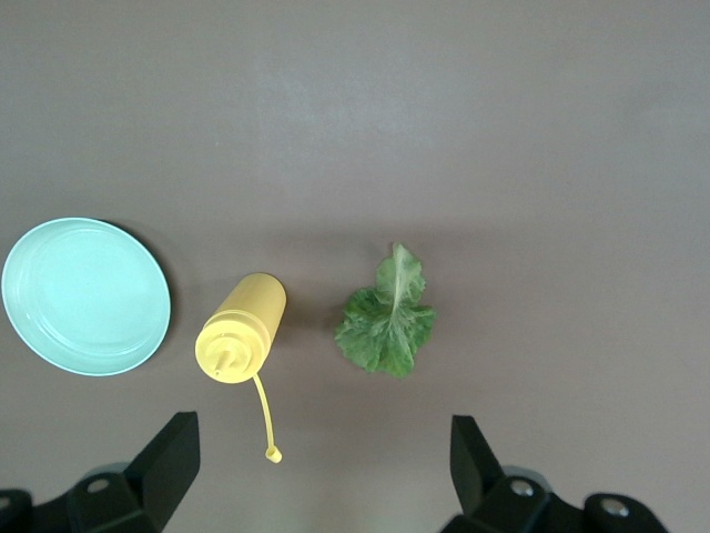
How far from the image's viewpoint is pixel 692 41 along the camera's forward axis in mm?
474

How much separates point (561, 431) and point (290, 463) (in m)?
0.38

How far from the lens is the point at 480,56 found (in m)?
0.47

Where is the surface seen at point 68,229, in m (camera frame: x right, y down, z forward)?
(-0.342, -0.046, 0.503)

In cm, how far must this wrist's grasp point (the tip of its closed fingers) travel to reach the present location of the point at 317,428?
45.2

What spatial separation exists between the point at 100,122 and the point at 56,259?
17.4 cm

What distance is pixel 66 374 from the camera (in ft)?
1.85

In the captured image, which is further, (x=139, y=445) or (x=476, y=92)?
(x=139, y=445)

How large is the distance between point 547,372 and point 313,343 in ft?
1.03

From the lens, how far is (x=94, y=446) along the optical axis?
58.9 centimetres

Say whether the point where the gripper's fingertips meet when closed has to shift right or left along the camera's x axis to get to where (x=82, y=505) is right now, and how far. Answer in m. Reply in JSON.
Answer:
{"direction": "left", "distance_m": 0.053}

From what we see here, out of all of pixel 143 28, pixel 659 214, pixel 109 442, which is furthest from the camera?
pixel 109 442

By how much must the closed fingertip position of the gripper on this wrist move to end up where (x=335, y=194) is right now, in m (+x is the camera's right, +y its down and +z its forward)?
(-0.016, -0.147, 0.347)

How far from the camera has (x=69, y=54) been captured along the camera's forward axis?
472 millimetres

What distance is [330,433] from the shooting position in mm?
587

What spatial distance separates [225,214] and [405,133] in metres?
0.23

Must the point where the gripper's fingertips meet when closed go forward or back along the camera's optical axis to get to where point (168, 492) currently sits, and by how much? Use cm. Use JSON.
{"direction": "back", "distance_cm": 3.9}

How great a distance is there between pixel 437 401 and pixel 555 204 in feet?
0.96

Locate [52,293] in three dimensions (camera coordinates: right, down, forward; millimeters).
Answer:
(-379, 32, 528)

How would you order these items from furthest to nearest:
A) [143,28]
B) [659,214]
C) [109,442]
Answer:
[109,442]
[659,214]
[143,28]

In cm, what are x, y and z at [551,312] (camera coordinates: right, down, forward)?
(24.9, 5.7, 54.8)

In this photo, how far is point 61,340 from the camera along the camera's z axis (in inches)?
21.29

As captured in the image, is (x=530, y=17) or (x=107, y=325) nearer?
(x=530, y=17)

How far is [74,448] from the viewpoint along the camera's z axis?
588mm

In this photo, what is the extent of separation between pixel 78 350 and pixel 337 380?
1.099 ft

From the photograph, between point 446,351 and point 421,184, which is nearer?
point 421,184

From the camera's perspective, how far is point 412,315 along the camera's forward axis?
1.739 feet
